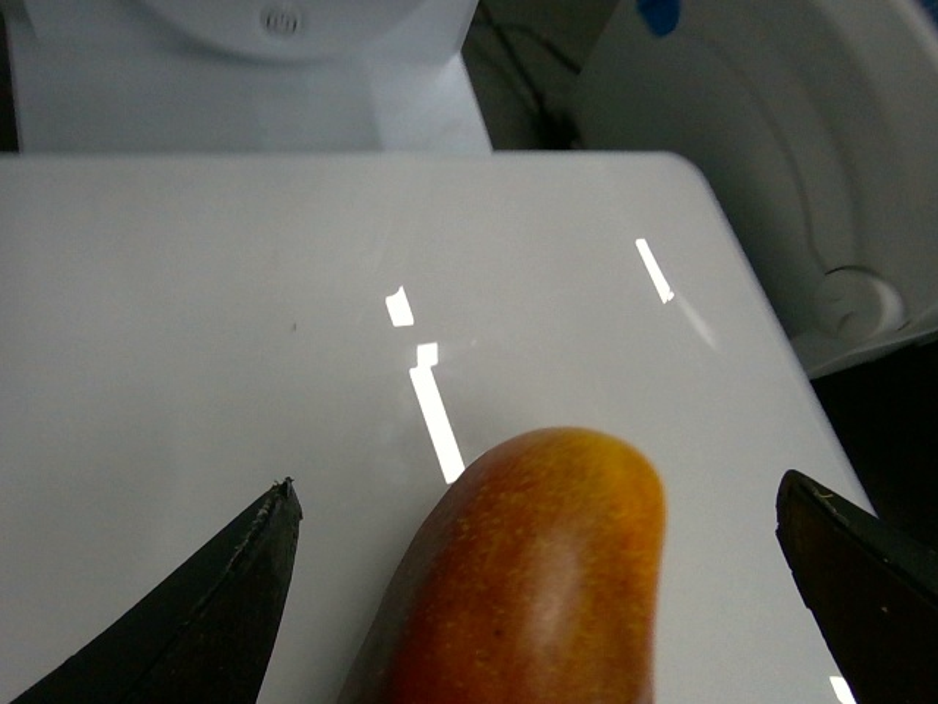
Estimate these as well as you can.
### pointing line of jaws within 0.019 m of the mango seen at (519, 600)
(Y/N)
N

